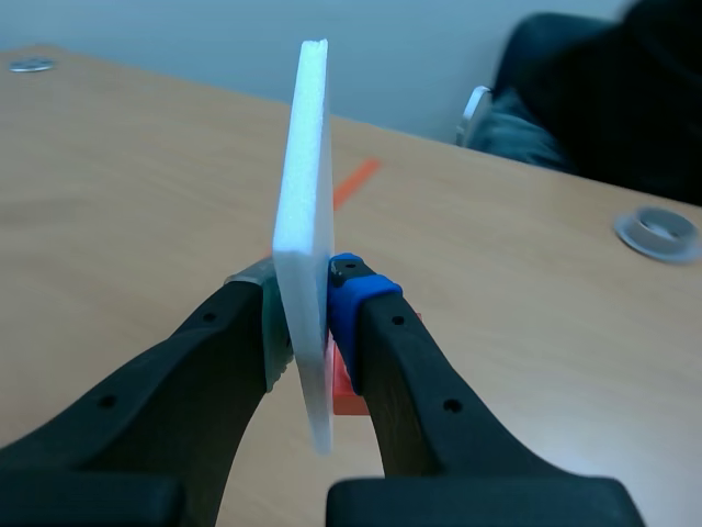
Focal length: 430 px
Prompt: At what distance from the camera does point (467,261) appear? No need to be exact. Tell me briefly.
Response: Roughly 406 mm.

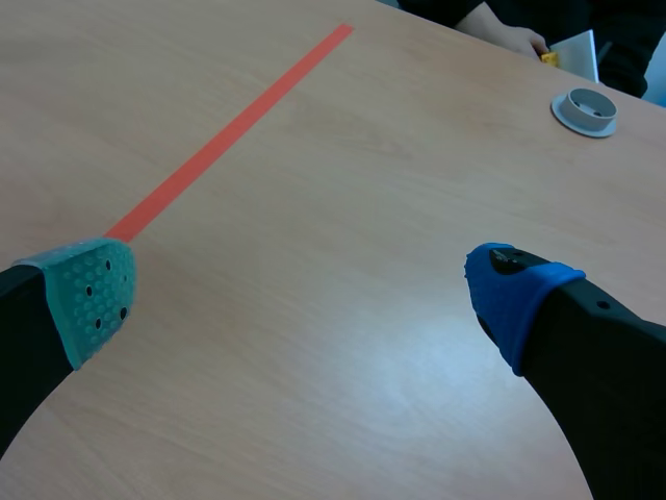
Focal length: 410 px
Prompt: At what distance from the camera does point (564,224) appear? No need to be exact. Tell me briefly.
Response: Roughly 389 mm.

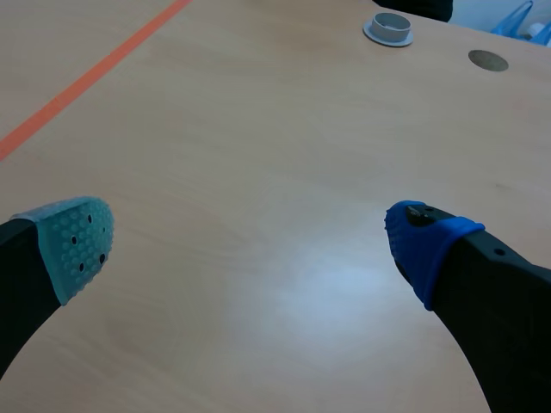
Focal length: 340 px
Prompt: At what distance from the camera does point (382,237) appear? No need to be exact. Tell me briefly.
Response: Roughly 320 mm.

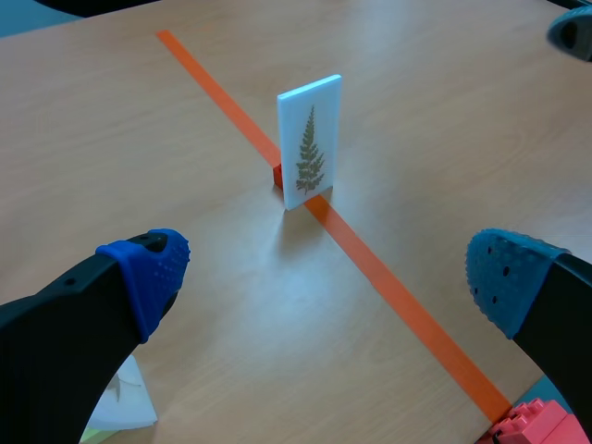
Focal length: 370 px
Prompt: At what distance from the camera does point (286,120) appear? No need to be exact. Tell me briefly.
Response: Roughly 252 mm.

